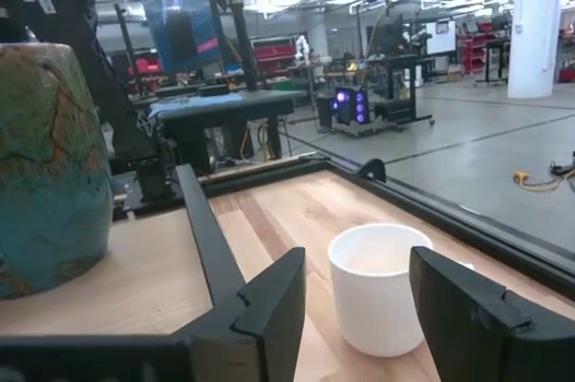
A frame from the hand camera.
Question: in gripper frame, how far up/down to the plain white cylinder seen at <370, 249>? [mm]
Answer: 107 millimeters down

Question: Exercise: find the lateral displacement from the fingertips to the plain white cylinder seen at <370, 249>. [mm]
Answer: 32 millimeters to the right

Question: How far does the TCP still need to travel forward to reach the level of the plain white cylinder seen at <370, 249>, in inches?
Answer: 7.8 inches

